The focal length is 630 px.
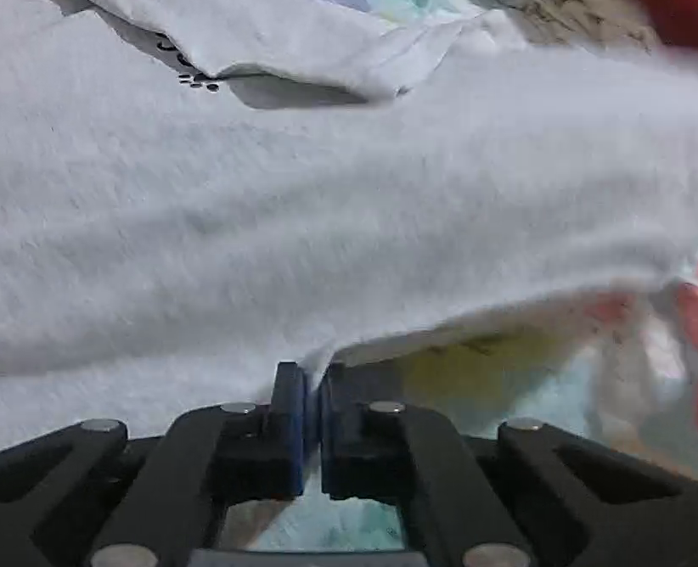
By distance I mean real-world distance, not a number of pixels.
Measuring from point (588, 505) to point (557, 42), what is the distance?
0.55 m

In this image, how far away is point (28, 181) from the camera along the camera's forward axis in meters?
0.26

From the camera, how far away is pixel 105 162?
0.27m

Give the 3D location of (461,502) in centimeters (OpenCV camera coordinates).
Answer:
(1.4, 2.8, 7.6)

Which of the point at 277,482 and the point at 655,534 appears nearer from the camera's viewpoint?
the point at 655,534

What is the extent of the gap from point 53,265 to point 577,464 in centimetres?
20.2

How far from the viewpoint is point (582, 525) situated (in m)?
0.07

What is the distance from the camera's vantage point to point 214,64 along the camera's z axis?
1.128 feet

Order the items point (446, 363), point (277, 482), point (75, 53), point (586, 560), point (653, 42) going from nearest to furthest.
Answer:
1. point (586, 560)
2. point (277, 482)
3. point (446, 363)
4. point (75, 53)
5. point (653, 42)

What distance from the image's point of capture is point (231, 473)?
0.312 feet

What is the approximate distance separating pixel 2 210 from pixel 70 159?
0.147ft

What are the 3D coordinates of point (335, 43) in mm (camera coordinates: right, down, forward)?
(-7, -154, 388)

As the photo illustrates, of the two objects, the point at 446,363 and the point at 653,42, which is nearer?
the point at 446,363

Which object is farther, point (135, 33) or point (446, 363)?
point (135, 33)

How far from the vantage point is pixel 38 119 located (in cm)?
28.6

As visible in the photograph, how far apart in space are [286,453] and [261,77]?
0.958 feet

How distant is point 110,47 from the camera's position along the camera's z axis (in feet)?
1.10

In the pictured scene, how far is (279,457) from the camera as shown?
0.10 meters

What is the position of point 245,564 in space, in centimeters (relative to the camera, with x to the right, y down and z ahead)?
(-1.1, 3.0, 6.3)

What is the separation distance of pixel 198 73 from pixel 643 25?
0.40 metres

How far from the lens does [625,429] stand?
0.947ft

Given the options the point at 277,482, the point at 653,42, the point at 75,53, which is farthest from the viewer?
the point at 653,42
